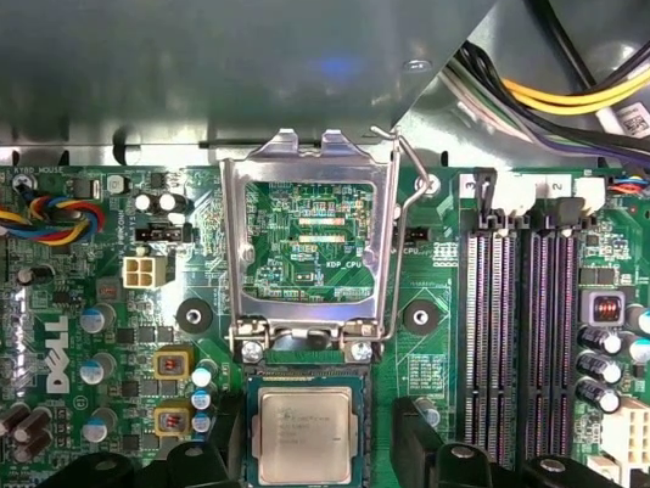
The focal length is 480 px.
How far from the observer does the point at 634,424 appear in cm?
15.4

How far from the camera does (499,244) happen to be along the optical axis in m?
0.156

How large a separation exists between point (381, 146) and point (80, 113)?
3.68 inches

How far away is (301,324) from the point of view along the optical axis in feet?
0.501

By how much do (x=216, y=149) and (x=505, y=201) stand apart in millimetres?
94

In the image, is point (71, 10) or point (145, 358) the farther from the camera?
point (145, 358)

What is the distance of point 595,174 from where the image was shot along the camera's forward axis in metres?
0.162

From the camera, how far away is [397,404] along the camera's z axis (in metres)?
0.150

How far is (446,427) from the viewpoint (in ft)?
0.529

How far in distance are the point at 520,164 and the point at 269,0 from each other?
127 mm

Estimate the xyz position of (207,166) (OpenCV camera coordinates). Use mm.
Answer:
(-39, -25, 157)

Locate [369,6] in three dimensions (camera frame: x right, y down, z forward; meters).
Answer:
(0.006, -0.033, 0.069)

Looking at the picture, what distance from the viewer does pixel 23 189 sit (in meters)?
0.142

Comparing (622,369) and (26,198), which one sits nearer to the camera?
(26,198)

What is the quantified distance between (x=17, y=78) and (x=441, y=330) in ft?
0.444

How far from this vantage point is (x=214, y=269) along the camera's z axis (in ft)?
0.516

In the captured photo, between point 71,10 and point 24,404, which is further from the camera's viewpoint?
point 24,404

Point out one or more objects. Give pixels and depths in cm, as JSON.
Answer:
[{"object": "green motherboard", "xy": [448, 362], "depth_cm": 16.1}, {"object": "cpu", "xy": [302, 436], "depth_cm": 15.4}]
